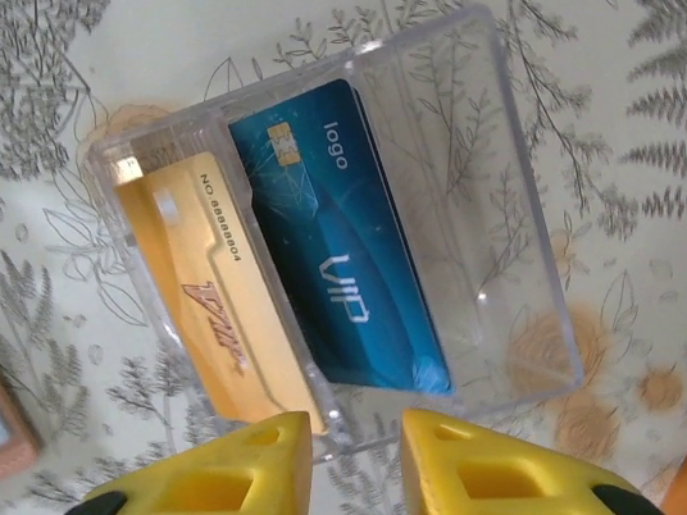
1. Current distance from fingertips to the blue credit card? Measure in cm. Return JSON.
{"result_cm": 6.2}
